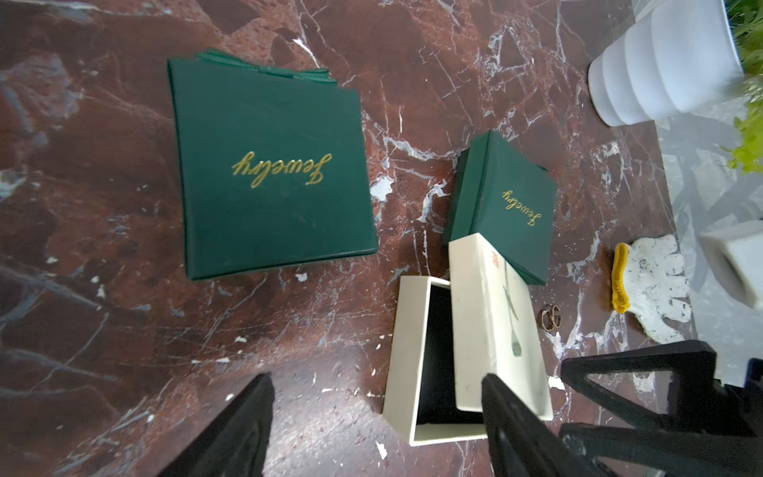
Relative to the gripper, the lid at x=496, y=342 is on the right.
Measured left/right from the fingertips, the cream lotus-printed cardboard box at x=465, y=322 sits 4.8 cm to the right.
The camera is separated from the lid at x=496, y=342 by 13.9 cm.
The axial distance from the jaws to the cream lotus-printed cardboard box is 5.2 cm.
